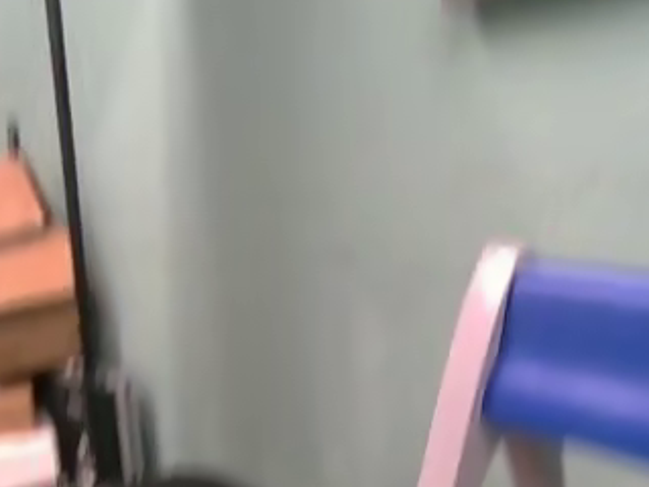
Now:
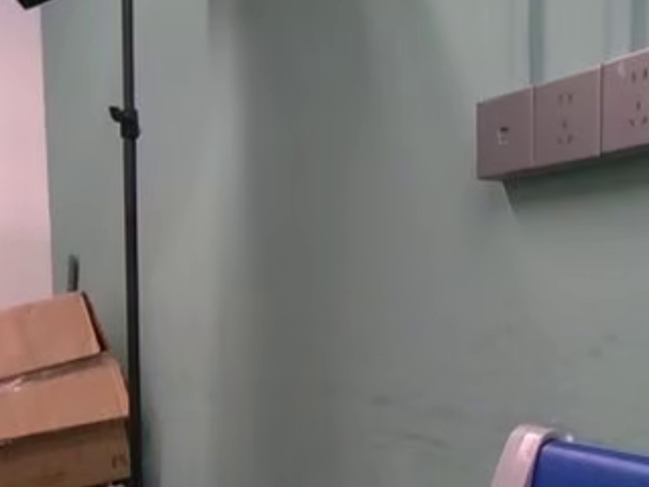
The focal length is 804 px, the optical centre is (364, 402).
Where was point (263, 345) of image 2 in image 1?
[217, 206]
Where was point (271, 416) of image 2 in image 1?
[230, 283]
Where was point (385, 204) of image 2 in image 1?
[342, 38]
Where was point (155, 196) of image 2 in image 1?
[93, 46]
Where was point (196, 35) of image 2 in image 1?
out of view
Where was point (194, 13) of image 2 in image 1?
out of view
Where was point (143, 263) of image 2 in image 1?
[85, 124]
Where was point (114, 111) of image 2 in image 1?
out of view
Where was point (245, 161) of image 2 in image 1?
out of view
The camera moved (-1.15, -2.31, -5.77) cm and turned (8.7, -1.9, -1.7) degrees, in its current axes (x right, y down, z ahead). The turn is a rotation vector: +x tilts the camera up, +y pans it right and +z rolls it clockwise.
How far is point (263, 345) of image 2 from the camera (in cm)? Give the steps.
Match in image 1: (217, 206)
Lens distortion: small
Without the rotation = (217, 206) rotated by (-8.7, 1.9, 1.7) degrees = (252, 329)
Disparity in y = 329 - 345 = -16 px
Pixels from centre = 329 - 402 = -73 px
Depth = (focal length · move down - pixels from centre · move ahead) / disparity = (804 · (-2.31) - (-73) · (-5.77)) / (-16) = (-1857.24 - 421.21) / (-16) = -2278.45 / (-16) = 142.4 cm
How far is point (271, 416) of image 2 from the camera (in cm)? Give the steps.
Match in image 1: (230, 283)
Lens distortion: small
Without the rotation = (230, 283) rotated by (-8.7, 1.9, 1.7) degrees = (260, 403)
Disparity in y = 403 - 416 = -13 px
Pixels from centre = 403 - 402 = 1 px
Depth = (focal length · move down - pixels from centre · move ahead) / disparity = (804 · (-2.31) - 1 · (-5.77)) / (-13) = (-1857.24 - (-5.77)) / (-13) = -1851.47 / (-13) = 142.4 cm
